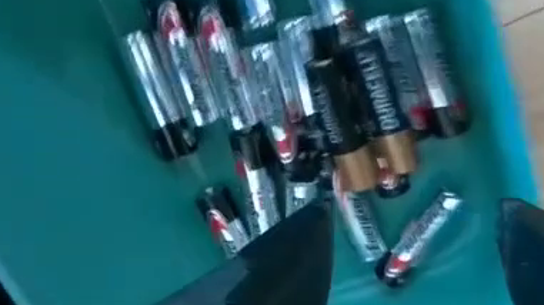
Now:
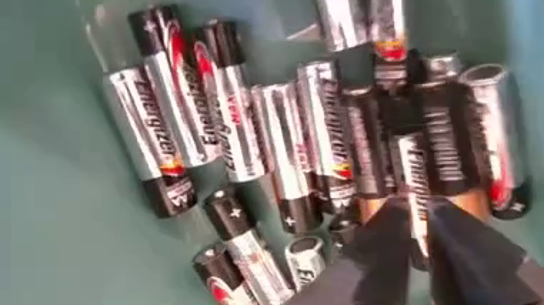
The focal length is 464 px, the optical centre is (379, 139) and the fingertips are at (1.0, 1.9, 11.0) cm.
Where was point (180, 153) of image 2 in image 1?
[184, 109]
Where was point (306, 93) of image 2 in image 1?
[286, 49]
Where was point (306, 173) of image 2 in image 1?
[288, 122]
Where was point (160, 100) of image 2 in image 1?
[167, 65]
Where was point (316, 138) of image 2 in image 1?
[296, 90]
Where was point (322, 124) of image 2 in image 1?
[301, 76]
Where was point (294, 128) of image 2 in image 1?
[277, 83]
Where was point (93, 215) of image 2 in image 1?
[107, 163]
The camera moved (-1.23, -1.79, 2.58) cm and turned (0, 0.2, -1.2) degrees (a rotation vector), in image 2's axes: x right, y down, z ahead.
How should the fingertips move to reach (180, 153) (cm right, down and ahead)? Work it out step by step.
Same point in image 1: (184, 109)
Lens distortion: small
With the camera's turn undone = (184, 109) rotated by (0, -0.2, 1.2) degrees = (183, 105)
Shift in y = 105 - 153 = -48 px
Pixels from centre = 105 - 139 = -34 px
Depth = (focal length * move down - pixels from centre * move ahead) / shift = (464 * (-1.79) - (-34) * 2.58) / (-48) = (-830.56 - (-87.72)) / (-48) = -742.84 / (-48) = 15.5 cm
Right of the camera = (x - centre x) * depth / focal length = (180 - 379) * 15.5 / 464 = -6.6 cm
Down from the camera = (y - centre y) * depth / focal length = (153 - 139) * 15.5 / 464 = 0.5 cm
Offset = (right, down, depth) - fingertips = (-6.6, 0.5, 15.5) - (1.0, 1.9, 11.0) = (-7.6, -1.4, 4.5) cm
Would the fingertips close on that exact spot? no
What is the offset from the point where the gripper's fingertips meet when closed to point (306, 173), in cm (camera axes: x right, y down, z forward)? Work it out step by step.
Same point in image 1: (288, 122)
Lens distortion: small
With the camera's turn undone = (288, 122) rotated by (0, -0.2, 1.2) degrees = (287, 120)
Shift in y = 120 - 173 = -53 px
Pixels from centre = 120 - 139 = -19 px
Depth = (focal length * move down - pixels from centre * move ahead) / shift = (464 * (-1.79) - (-19) * 2.58) / (-53) = (-830.56 - (-49.02)) / (-53) = -781.54 / (-53) = 14.7 cm
Right of the camera = (x - centre x) * depth / focal length = (306 - 379) * 14.7 / 464 = -2.3 cm
Down from the camera = (y - centre y) * depth / focal length = (173 - 139) * 14.7 / 464 = 1.1 cm
Offset = (right, down, depth) - fingertips = (-2.3, 1.1, 14.7) - (1.0, 1.9, 11.0) = (-3.3, -0.8, 3.7) cm
Would the fingertips close on that exact spot? no
